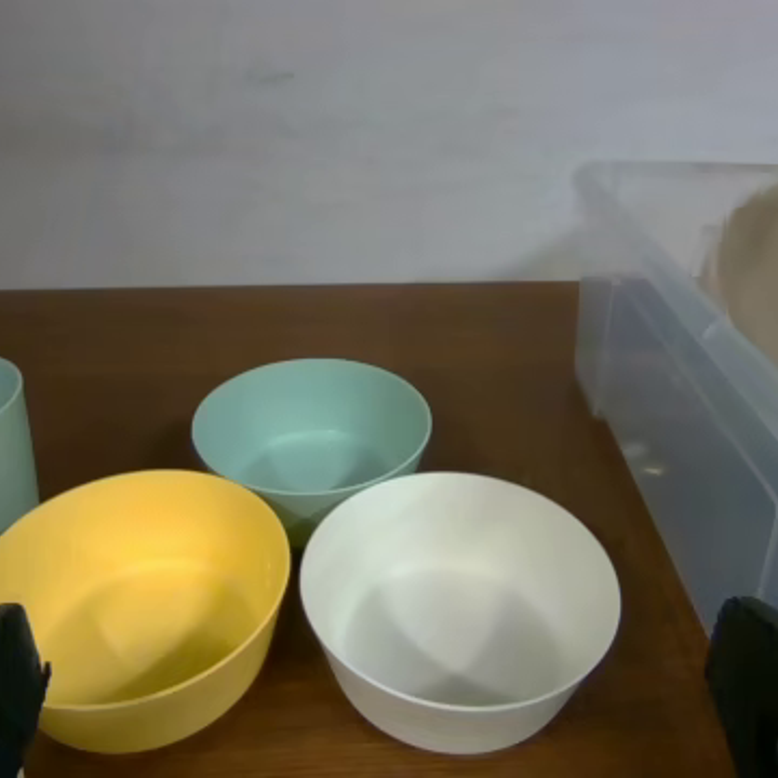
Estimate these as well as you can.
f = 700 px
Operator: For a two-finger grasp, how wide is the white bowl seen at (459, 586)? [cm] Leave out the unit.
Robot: 11.6
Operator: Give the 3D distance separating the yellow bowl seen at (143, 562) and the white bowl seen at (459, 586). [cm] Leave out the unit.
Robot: 14.5
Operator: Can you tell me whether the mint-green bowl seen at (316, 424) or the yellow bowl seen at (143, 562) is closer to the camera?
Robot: yellow bowl
